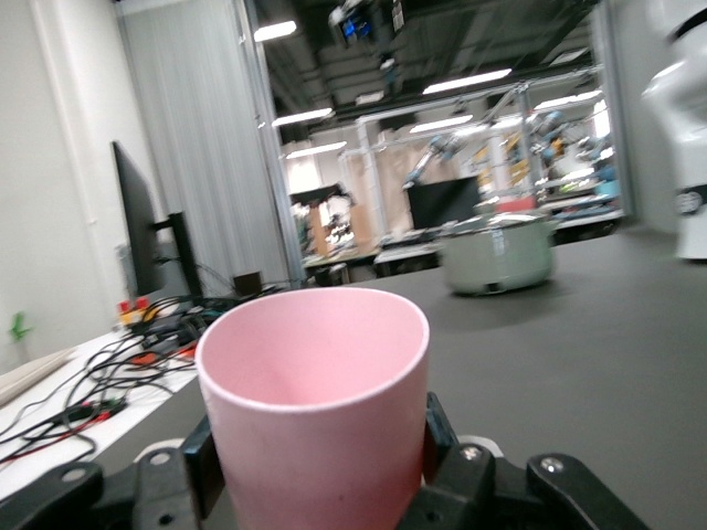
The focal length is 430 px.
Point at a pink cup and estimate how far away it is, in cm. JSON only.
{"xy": [315, 410], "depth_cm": 9.2}
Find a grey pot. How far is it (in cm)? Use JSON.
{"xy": [497, 252], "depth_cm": 86.0}
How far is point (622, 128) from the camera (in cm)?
136.9
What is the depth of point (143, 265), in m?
0.919
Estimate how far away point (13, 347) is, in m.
2.255
